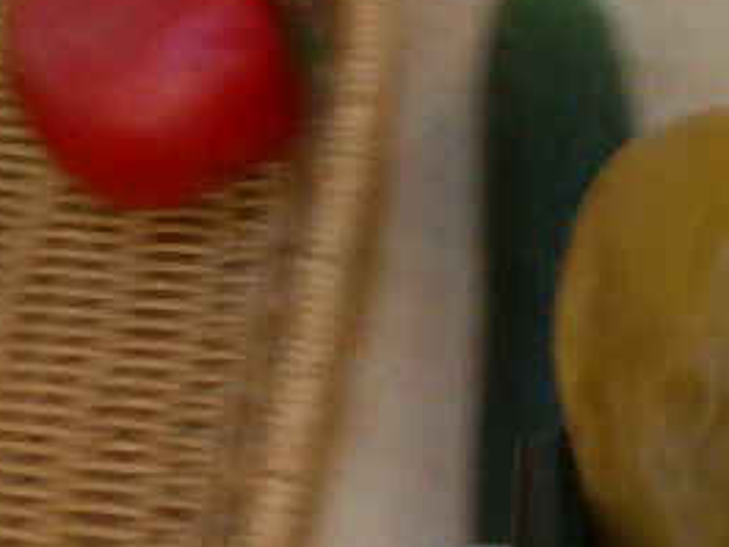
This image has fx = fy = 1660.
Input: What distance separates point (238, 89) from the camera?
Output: About 14.8 in
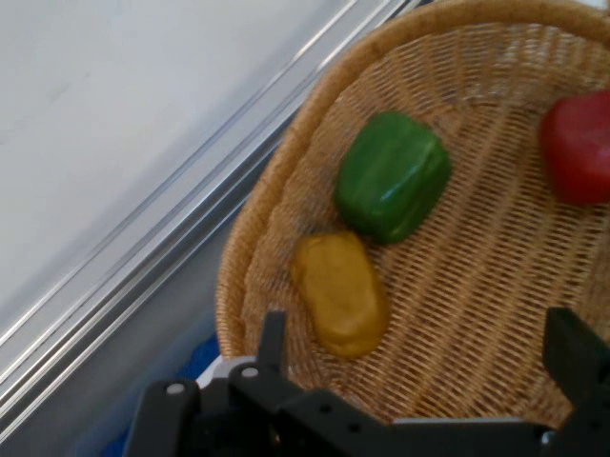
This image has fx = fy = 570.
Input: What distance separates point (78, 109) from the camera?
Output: About 19.5 in
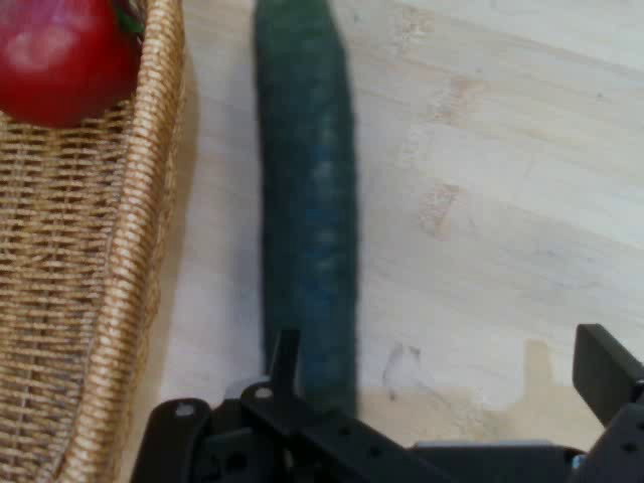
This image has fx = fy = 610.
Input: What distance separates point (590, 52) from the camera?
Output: About 10.4 in
